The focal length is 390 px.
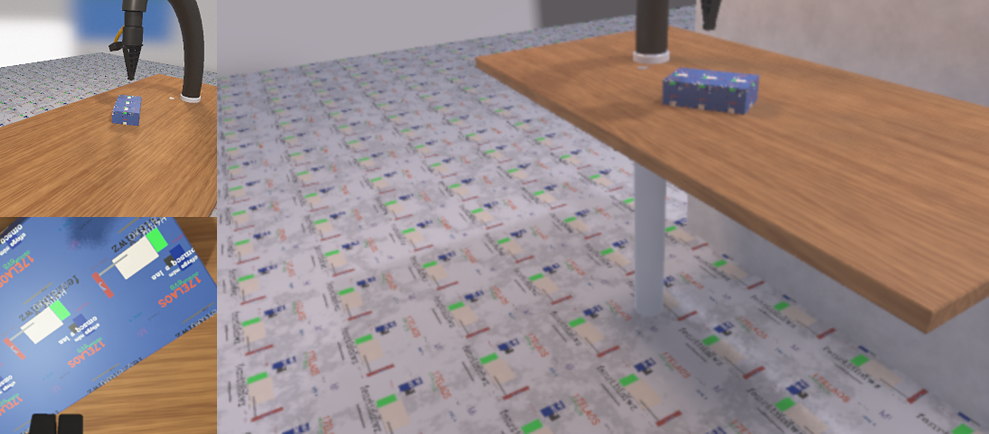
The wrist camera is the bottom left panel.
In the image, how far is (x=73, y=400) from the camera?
0.221m

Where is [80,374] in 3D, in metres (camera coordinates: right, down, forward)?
(-0.016, 0.027, 0.214)

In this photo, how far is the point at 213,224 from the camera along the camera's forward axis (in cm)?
23.5

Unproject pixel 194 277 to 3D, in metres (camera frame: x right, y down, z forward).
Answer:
(0.042, -0.023, 0.195)

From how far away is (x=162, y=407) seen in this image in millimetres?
289

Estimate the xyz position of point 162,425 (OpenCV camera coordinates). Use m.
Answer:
(0.041, 0.076, 0.297)

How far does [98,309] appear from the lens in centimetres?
19.8

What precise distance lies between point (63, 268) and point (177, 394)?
0.143 m

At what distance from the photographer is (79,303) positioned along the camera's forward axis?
0.643 feet

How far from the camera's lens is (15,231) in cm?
17.8

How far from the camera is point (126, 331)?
0.205m

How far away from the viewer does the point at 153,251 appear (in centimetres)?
18.8

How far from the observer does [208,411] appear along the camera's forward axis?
294 mm
